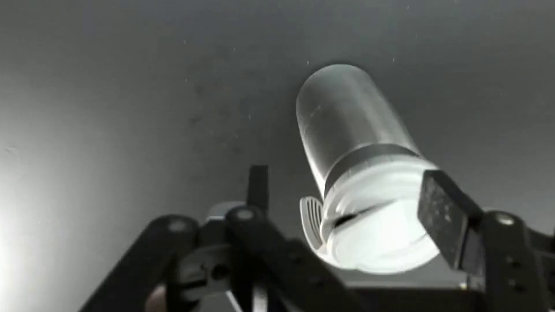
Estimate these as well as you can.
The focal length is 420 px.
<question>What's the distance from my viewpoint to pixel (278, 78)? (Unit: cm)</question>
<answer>47.6 cm</answer>
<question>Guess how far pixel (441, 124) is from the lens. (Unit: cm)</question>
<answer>50.9 cm</answer>
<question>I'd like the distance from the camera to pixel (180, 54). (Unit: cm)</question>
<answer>46.1 cm</answer>
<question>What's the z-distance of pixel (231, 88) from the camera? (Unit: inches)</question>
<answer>18.9 in</answer>
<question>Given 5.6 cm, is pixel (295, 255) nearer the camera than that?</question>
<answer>nope</answer>
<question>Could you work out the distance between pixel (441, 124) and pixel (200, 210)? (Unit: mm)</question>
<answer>319 mm</answer>
